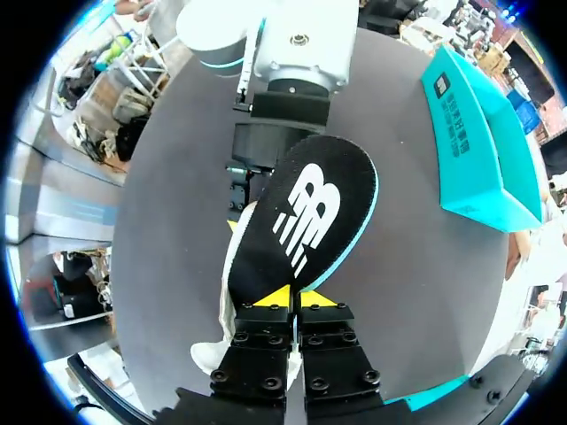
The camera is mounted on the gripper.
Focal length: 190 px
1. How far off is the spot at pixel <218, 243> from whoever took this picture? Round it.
I'd say 10 inches.
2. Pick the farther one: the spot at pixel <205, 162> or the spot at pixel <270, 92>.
It's the spot at pixel <205, 162>.
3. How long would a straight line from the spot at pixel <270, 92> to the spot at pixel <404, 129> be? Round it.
Looks like 11 inches.
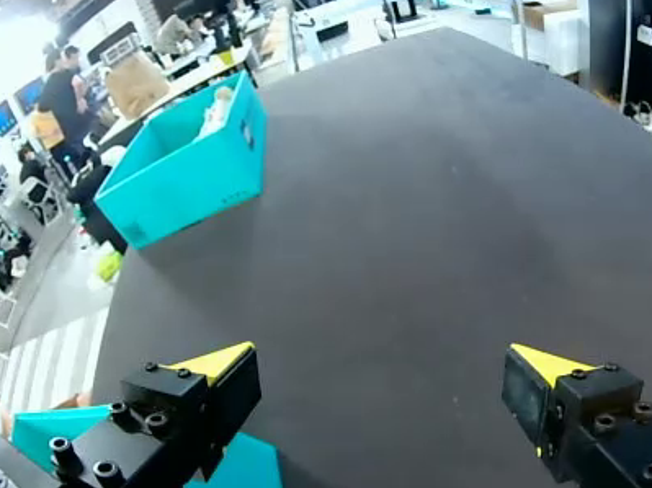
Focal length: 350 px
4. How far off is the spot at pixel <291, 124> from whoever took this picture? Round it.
I'd say 30 inches.
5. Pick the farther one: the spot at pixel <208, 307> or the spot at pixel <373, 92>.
It's the spot at pixel <373, 92>.
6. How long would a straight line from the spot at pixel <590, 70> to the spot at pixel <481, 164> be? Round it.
Looks like 76 inches.
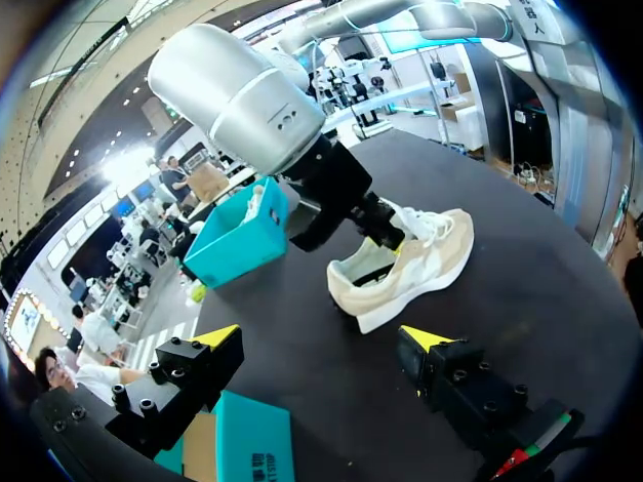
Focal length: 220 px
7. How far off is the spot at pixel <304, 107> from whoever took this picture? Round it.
I'd say 7 inches.
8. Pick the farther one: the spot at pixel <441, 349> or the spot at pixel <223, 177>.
It's the spot at pixel <223, 177>.
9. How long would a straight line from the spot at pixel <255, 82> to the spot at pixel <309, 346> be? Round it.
Looks like 15 inches.
